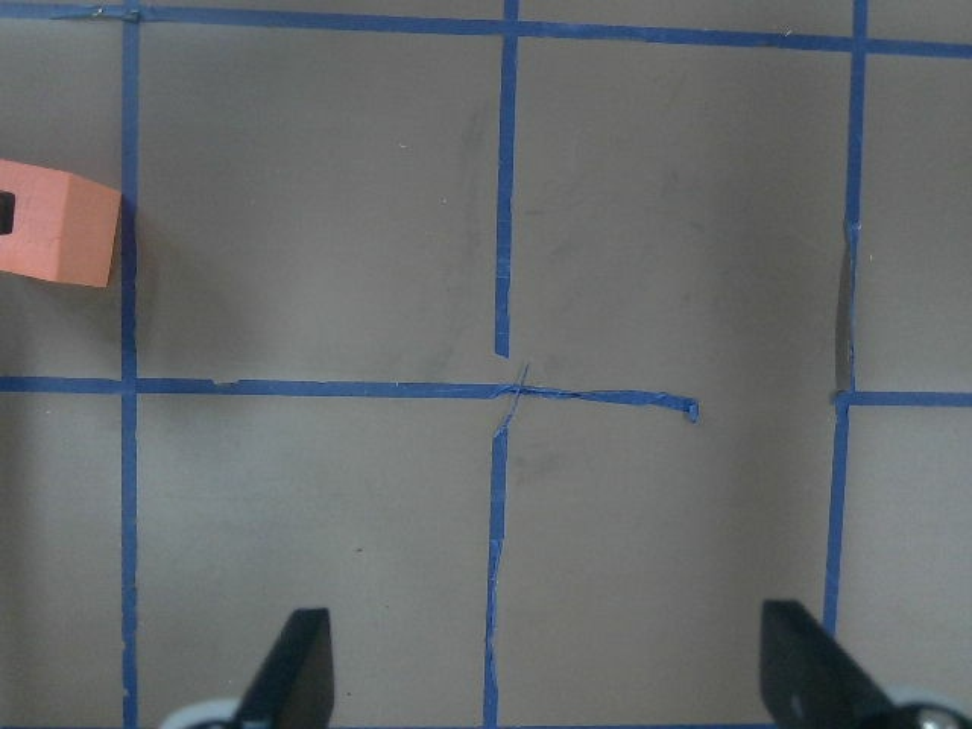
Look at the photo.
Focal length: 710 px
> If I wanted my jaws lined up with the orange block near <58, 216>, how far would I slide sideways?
0.257 m to the left
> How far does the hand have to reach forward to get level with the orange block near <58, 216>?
approx. 0.246 m
